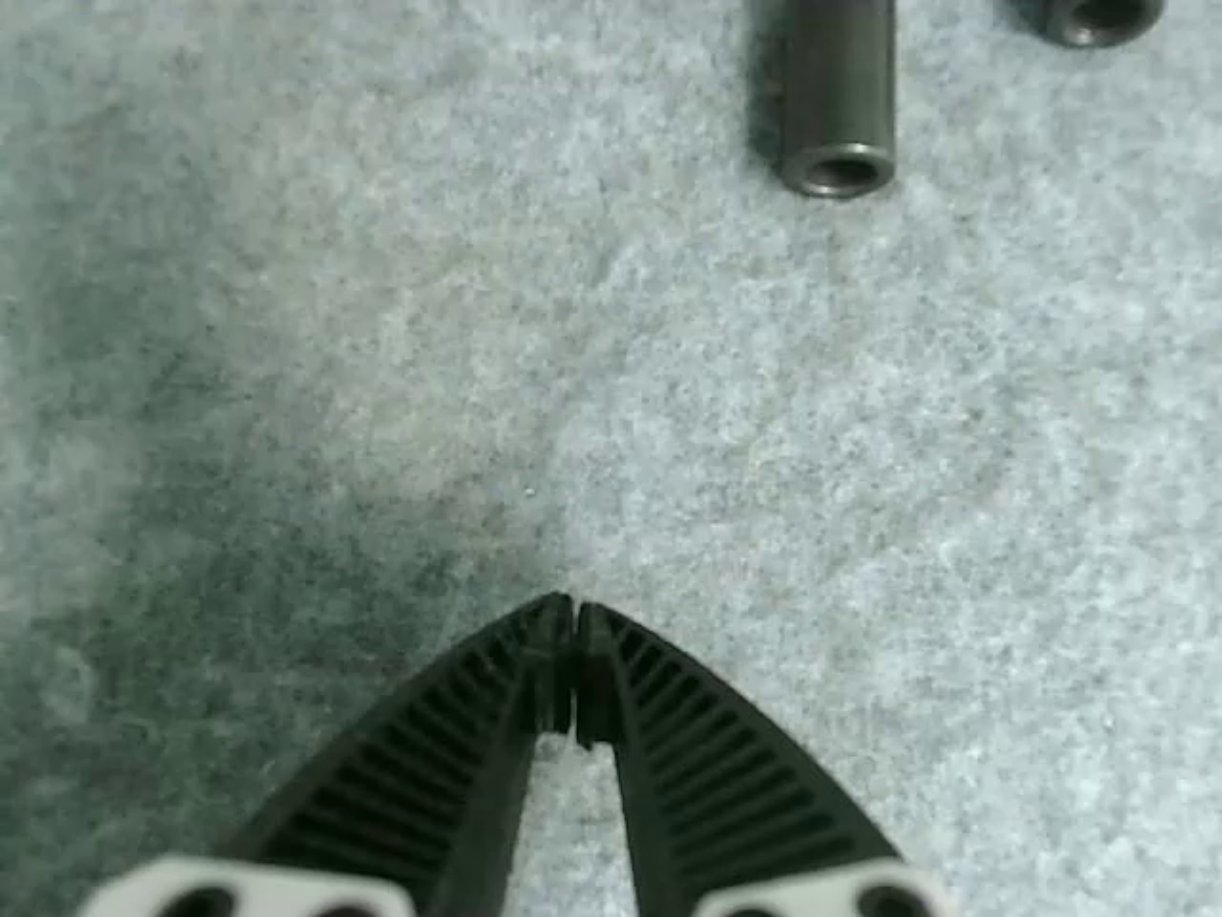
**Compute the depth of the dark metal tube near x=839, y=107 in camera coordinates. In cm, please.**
13

